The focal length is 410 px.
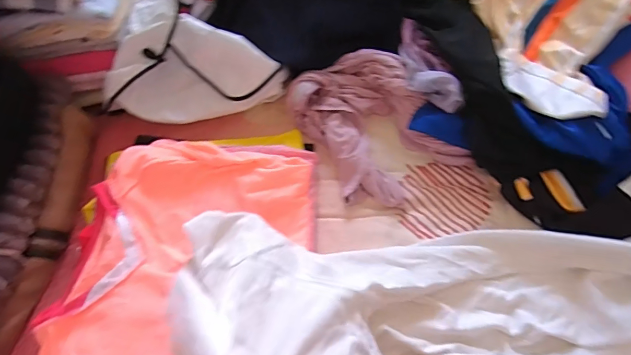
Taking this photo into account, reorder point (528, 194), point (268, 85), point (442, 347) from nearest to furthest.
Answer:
1. point (442, 347)
2. point (528, 194)
3. point (268, 85)

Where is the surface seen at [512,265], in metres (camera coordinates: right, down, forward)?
(0.258, 0.114, 0.543)

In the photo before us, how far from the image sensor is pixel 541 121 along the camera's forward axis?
0.53m

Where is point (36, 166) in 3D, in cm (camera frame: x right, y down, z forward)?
(-39.1, -1.8, 58.2)

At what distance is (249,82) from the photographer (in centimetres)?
63.7

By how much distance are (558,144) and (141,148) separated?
1.914 ft

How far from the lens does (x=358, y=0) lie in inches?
25.56

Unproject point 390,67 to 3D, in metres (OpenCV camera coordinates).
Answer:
(0.117, -0.171, 0.619)

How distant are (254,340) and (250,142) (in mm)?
310

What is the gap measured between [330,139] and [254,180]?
0.13 m

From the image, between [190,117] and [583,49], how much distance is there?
61.0 cm

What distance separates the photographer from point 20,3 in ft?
1.88

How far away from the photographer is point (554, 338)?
497mm

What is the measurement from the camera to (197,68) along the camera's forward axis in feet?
2.17

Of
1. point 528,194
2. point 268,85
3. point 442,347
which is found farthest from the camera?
point 268,85

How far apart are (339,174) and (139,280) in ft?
1.01

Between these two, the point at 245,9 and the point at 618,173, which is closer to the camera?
the point at 618,173

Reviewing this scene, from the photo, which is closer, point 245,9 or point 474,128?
point 474,128

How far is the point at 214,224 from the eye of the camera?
19.36 inches

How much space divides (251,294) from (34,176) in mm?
375

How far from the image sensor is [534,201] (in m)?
0.56

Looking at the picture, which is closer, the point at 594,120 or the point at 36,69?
the point at 594,120

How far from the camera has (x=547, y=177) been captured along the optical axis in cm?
56.2
